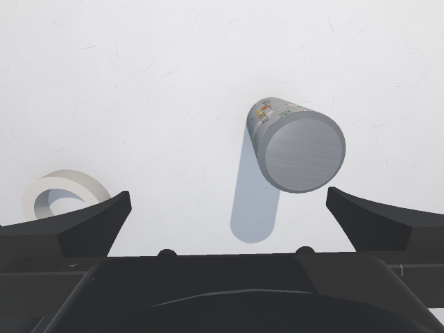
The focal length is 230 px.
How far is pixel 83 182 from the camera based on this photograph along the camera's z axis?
0.282m

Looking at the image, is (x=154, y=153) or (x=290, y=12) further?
(x=154, y=153)

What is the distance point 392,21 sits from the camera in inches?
8.85

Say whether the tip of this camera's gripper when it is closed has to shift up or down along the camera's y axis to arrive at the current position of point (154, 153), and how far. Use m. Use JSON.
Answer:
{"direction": "up", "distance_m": 0.031}

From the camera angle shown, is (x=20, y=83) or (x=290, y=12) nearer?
(x=290, y=12)

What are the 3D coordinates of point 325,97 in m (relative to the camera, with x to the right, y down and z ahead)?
(0.113, -0.076, 0.251)

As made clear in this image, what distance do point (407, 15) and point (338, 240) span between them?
0.865 feet

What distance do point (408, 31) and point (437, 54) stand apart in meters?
0.039

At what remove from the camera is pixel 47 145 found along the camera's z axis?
0.286 meters

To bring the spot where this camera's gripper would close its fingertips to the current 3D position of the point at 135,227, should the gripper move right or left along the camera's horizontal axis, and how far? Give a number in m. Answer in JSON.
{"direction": "left", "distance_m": 0.125}

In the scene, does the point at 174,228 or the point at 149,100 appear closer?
the point at 149,100

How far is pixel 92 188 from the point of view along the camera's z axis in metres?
0.285

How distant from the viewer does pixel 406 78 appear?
0.241 metres

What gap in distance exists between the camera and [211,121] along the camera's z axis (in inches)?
10.48

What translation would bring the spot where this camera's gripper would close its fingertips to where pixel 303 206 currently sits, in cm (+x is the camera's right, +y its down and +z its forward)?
(10.3, 3.8, 19.0)

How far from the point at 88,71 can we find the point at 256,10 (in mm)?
190

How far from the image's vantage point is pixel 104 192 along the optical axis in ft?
0.976

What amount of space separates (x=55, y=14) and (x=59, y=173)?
0.570 ft

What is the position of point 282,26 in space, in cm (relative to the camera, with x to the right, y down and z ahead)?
(6.0, -14.1, 23.0)

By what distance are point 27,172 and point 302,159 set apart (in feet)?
1.124

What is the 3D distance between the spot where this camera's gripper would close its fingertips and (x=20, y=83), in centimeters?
29.8

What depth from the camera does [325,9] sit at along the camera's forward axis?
0.224 m

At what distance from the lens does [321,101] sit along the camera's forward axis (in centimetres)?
25.3

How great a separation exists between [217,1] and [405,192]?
310mm

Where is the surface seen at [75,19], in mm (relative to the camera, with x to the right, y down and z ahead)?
(-151, -151, 236)
